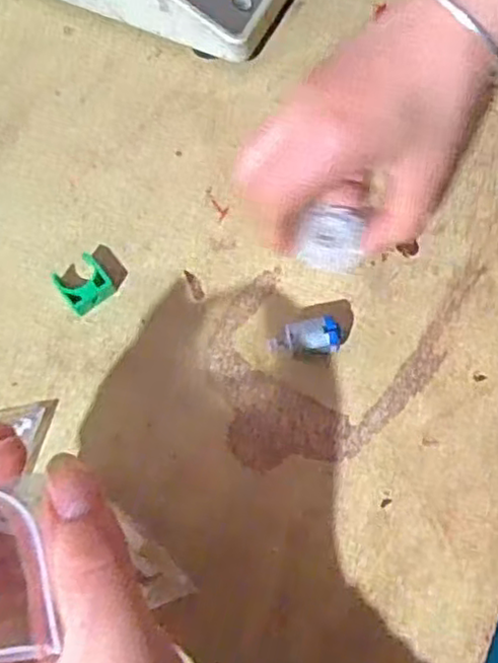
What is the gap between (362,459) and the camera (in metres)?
0.33

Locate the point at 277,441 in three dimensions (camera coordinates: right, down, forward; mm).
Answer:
(15, 51, 336)

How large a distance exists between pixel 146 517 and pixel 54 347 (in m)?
0.10

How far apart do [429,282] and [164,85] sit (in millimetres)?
203

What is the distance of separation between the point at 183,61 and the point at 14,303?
17.9 cm

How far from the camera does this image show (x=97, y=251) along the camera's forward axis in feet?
1.23

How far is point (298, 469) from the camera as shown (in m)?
0.33

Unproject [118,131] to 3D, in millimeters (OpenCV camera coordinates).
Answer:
(-78, -123, 403)

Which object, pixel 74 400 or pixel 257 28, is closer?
pixel 74 400

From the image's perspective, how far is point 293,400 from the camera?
1.118 ft

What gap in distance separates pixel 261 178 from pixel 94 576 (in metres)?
0.18

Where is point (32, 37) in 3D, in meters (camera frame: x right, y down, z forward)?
(-0.141, -0.195, 0.433)

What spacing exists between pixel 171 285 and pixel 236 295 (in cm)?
3.5

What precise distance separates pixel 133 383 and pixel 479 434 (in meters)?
0.17

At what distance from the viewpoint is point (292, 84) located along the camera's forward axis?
0.40 m

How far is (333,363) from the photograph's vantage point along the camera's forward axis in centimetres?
34.6

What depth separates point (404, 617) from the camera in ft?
1.00

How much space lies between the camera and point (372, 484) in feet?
1.07

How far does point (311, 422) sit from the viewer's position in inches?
13.28
